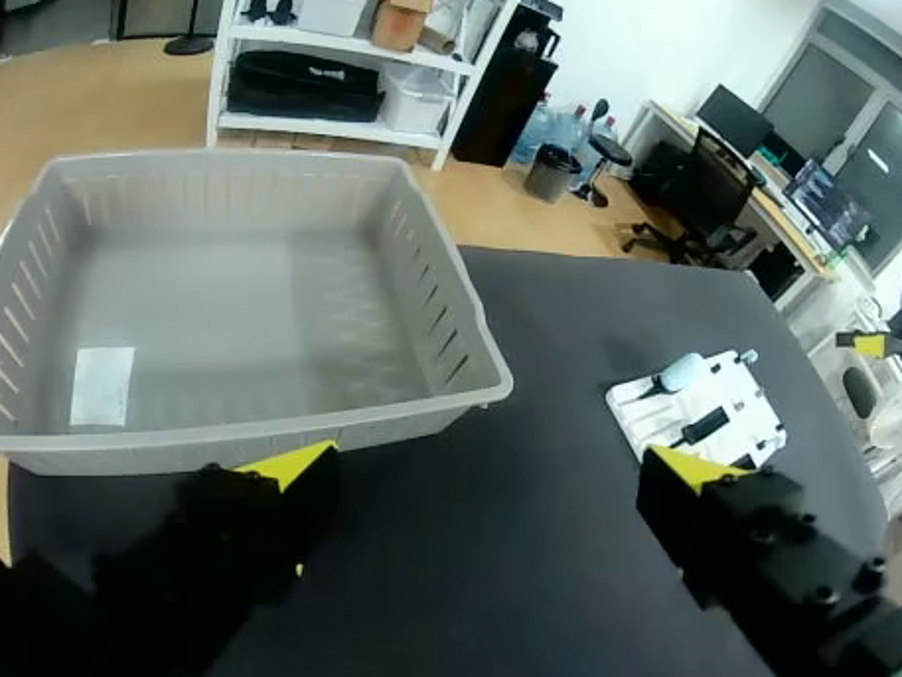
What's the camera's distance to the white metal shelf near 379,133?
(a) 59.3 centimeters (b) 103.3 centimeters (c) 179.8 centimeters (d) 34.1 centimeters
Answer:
c
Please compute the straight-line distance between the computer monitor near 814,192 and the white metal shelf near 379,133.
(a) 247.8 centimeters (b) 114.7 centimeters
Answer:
a
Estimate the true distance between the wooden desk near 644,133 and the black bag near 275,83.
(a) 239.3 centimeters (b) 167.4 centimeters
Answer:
a
